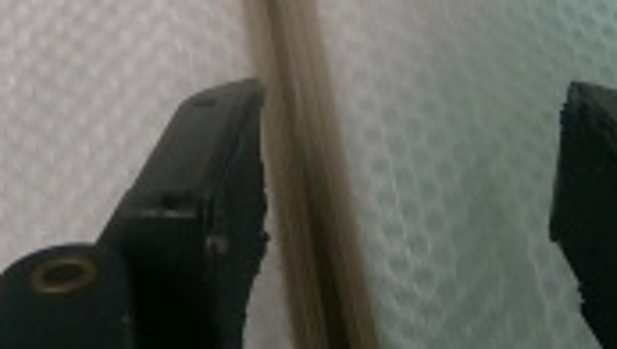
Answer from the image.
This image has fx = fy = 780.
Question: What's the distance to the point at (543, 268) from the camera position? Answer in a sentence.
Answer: The camera is separated from the point at (543, 268) by 143 millimetres.

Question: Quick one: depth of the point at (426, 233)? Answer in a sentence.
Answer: The distance between the camera and the point at (426, 233) comes out to 143 millimetres.

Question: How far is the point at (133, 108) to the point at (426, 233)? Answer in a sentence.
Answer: Between the point at (133, 108) and the point at (426, 233), the distance is 60 millimetres.

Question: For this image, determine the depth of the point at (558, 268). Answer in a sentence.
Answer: Along the camera's viewing axis, the point at (558, 268) is 143 millimetres out.

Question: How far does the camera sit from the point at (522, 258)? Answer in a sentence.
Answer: The estimated depth of the point at (522, 258) from the camera is 143 millimetres.

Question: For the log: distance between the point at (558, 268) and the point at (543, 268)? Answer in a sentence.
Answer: The point at (543, 268) lies at a distance from the point at (558, 268) of about 3 millimetres.

